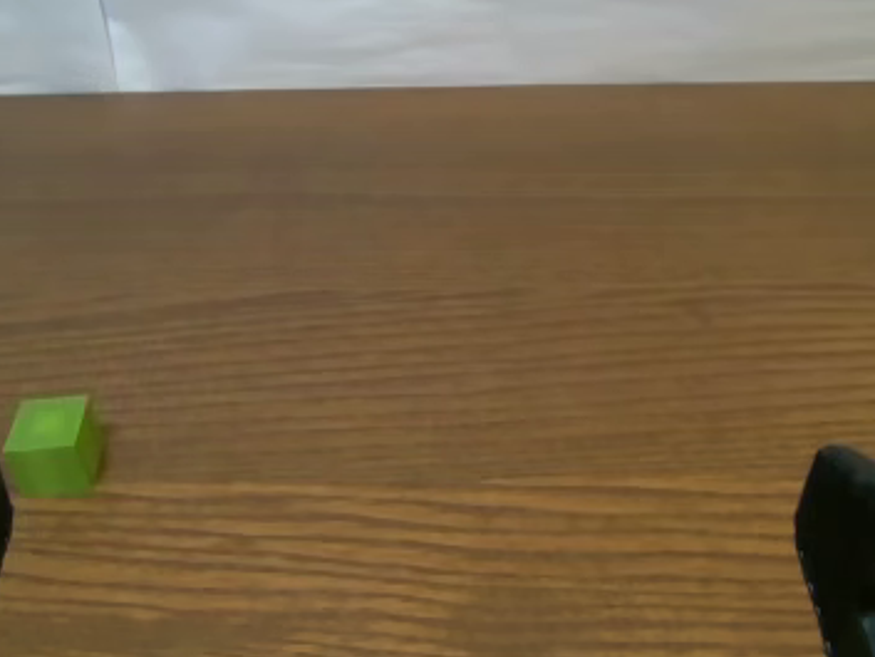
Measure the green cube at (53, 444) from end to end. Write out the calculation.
Physical size ≈ 3.6 cm
Edges: (53, 397), (53, 494)
Apparent size = 494 - 397 = 97 px
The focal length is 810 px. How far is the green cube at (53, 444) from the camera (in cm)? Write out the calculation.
Depth = focal length × physical size / apparent size = 810 × 3.6 / 97 = 30.1 cm
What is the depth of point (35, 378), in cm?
36.9
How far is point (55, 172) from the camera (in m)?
0.54
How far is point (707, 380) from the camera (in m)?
0.35
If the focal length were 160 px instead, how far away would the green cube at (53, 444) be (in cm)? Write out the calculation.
Depth = focal length × physical size / apparent size = 160 × 3.6 / 97 = 5.9 cm
